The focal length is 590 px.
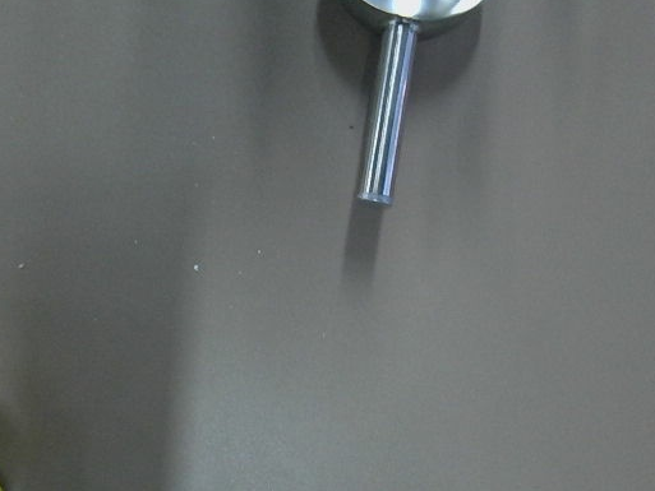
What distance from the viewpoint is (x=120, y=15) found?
1.105 feet

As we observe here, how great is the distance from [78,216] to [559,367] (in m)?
0.298

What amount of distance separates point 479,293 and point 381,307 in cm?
6.0

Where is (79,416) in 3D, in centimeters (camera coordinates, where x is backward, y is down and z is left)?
(-33.4, 9.8, 14.2)

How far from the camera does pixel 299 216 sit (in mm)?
346

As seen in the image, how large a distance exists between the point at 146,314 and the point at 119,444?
7.7cm

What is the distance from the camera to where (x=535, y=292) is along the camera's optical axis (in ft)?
1.173

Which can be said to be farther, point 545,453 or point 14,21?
point 545,453

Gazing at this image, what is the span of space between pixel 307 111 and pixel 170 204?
0.096 m

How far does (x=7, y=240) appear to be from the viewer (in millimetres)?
331

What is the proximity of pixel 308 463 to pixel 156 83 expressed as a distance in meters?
0.238

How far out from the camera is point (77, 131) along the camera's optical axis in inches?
13.16

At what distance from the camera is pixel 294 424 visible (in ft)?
1.131

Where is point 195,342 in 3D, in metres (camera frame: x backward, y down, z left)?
(-0.340, 0.056, 0.076)

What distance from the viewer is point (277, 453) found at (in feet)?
1.128

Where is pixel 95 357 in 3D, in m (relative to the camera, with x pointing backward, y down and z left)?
(-0.335, 0.064, 0.133)

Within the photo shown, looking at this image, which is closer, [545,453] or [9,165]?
[9,165]

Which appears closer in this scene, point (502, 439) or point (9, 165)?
point (9, 165)

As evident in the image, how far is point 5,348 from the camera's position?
33.1 centimetres

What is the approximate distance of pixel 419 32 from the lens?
31.0 cm

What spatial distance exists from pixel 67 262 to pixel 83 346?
4.9cm
